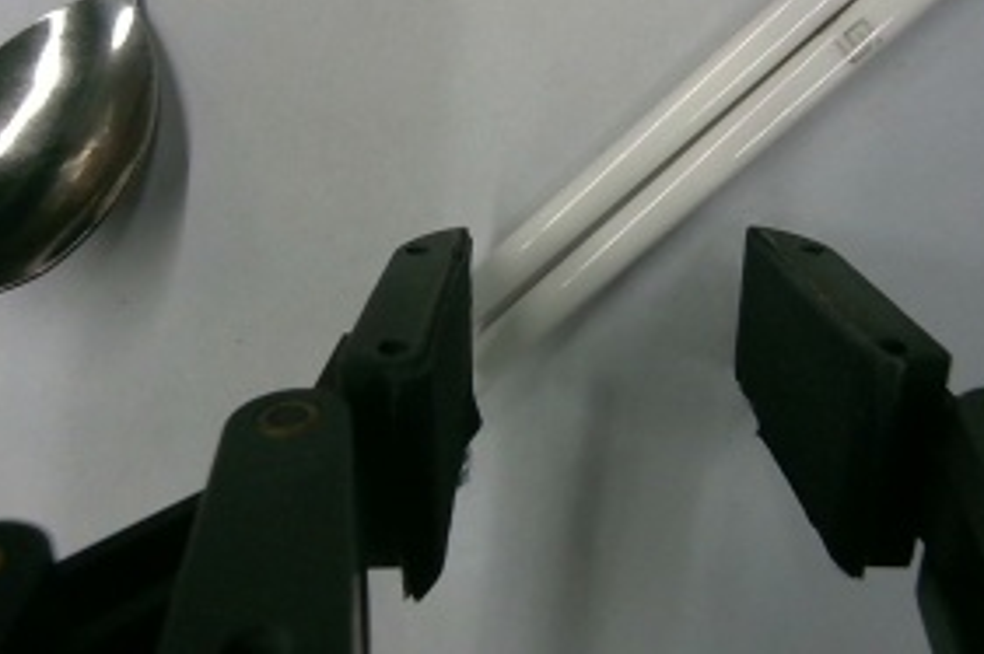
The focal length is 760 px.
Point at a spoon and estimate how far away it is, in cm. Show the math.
Position in the image: (29, 148)
Edge pixels: (26, 32), (152, 126)
Size in pixels = √((152 − 26)² + (126 − 32)²) = 157 px
Physical size ≈ 2.4 cm
Distance from the camera = focal length × physical size ÷ size in pixels = 760 × 2.4 ÷ 157 = 11.6 cm
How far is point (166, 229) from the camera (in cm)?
12.5
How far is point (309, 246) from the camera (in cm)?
12.2
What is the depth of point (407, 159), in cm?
11.9
